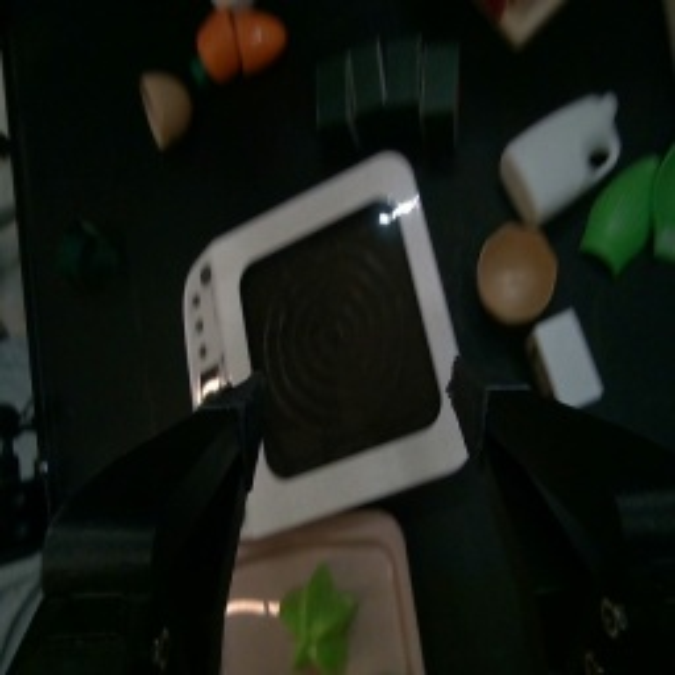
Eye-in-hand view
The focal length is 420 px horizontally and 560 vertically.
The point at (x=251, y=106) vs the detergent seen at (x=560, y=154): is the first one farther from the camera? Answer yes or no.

Yes

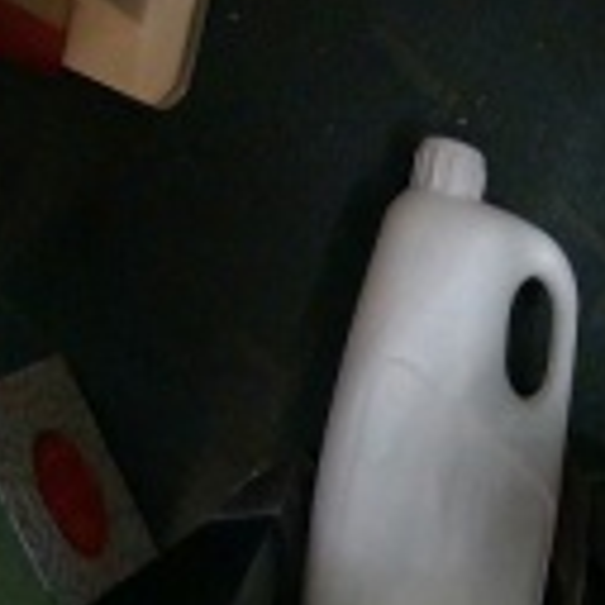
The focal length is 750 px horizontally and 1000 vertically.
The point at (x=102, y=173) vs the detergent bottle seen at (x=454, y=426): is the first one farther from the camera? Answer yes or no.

Yes

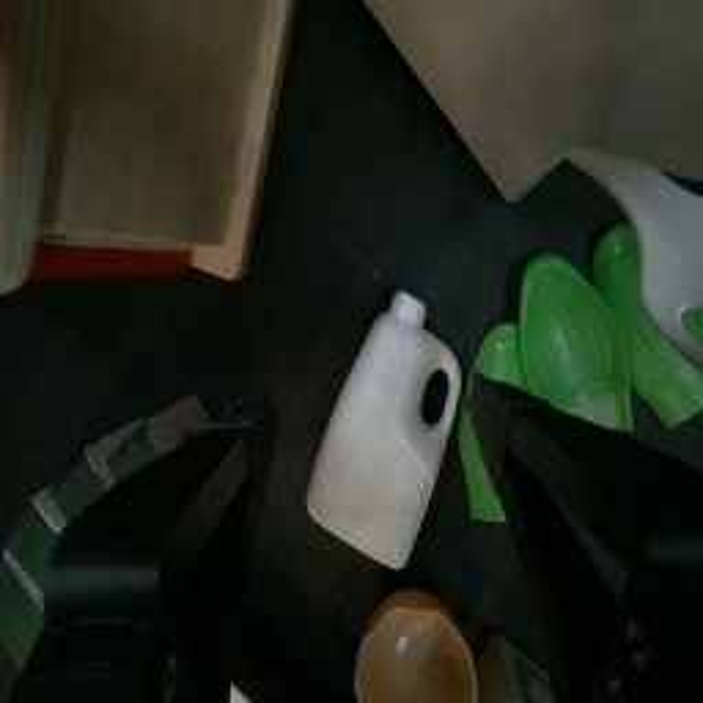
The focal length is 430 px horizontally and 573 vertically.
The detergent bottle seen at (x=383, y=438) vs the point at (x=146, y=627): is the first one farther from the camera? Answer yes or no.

Yes

